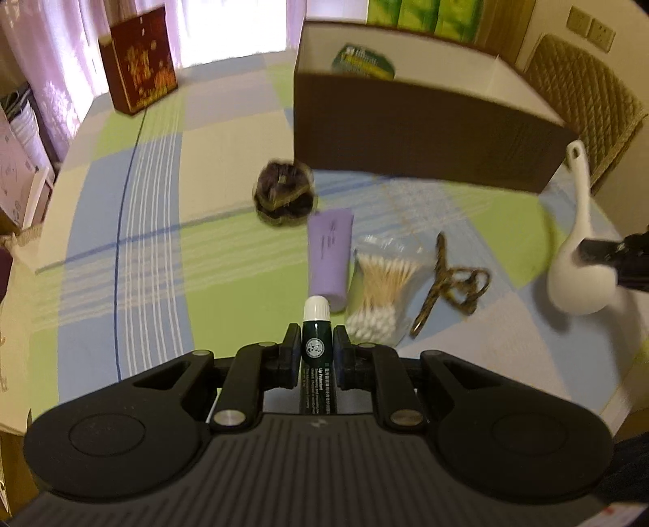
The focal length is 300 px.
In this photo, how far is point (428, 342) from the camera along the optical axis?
8.52 inches

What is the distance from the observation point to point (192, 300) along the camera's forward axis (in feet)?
0.751

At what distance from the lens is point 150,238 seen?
25.9 centimetres

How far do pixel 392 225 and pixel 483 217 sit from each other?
113 mm

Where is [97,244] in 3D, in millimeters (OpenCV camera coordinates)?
(-228, -14, 251)

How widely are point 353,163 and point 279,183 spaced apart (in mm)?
90

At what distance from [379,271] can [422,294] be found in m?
0.044

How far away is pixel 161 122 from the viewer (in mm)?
366

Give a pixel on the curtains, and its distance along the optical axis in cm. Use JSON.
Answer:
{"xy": [227, 28], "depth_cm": 102.5}

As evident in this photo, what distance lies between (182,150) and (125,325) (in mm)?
224

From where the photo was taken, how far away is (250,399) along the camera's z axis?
0.067 metres

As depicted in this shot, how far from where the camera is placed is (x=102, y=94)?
0.436 m

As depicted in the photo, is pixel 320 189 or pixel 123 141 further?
pixel 123 141

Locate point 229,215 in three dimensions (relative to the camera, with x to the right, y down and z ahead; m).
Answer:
(-0.085, -0.040, 0.279)

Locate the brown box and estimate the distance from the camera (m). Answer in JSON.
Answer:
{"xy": [426, 137], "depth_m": 0.269}

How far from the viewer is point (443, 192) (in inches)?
12.27

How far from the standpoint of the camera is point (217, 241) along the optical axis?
0.860ft

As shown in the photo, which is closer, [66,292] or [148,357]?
[148,357]

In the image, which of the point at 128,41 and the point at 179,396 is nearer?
the point at 179,396
